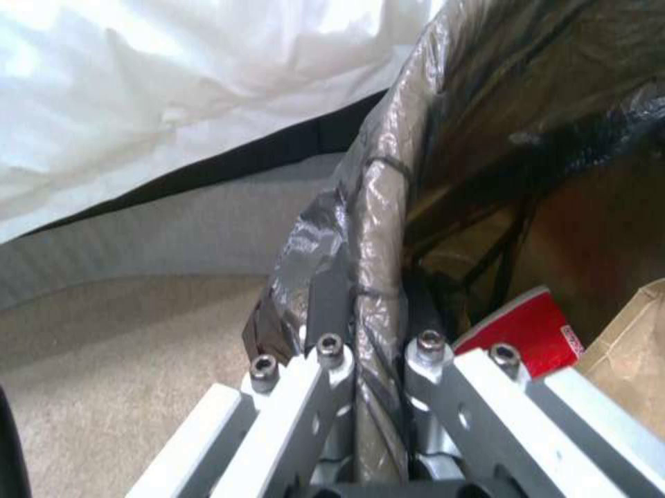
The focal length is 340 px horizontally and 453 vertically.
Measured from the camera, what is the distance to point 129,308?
650mm

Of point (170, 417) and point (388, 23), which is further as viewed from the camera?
point (170, 417)

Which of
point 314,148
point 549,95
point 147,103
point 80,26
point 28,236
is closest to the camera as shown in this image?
point 549,95

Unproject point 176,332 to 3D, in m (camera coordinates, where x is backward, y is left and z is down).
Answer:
(-0.614, 0.281, 0.112)

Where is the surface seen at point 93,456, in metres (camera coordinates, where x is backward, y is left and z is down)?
(-0.521, 0.370, 0.241)

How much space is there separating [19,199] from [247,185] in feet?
0.89

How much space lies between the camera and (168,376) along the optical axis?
1.879ft

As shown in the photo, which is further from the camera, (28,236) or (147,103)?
(28,236)

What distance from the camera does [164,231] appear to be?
59.2cm

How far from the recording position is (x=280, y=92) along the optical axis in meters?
0.37

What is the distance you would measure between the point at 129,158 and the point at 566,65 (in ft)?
1.39

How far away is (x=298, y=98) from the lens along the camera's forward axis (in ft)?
1.26

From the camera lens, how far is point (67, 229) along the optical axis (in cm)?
58.6

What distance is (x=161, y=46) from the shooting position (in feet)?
1.04

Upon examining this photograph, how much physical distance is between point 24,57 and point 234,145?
0.645 feet

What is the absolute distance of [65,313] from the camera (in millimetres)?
653

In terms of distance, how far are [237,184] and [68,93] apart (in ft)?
0.73

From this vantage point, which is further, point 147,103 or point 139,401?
point 139,401

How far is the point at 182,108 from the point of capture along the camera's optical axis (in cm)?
36.5

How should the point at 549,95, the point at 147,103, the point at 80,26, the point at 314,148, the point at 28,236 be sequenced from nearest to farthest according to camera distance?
the point at 549,95 → the point at 80,26 → the point at 147,103 → the point at 314,148 → the point at 28,236

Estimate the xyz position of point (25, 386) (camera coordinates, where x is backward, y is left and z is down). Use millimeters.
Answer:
(-584, 531, 179)

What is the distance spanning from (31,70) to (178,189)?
22.5cm

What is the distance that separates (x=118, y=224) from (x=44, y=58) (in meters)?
0.32
